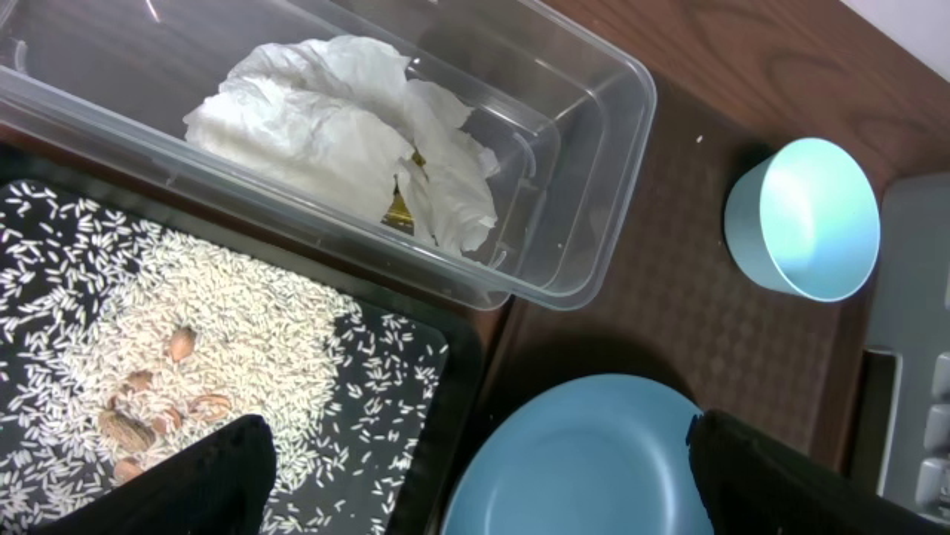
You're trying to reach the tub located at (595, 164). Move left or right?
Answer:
Right.
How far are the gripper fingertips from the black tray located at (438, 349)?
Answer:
Approx. 204 millimetres.
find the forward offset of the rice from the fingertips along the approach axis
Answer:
Approx. 149 millimetres.
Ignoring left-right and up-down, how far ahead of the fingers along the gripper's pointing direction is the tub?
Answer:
Approx. 197 millimetres.
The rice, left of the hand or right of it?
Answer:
Left.
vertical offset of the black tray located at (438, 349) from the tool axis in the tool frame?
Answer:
104 millimetres down.
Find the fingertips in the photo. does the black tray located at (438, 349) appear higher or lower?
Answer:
Higher.
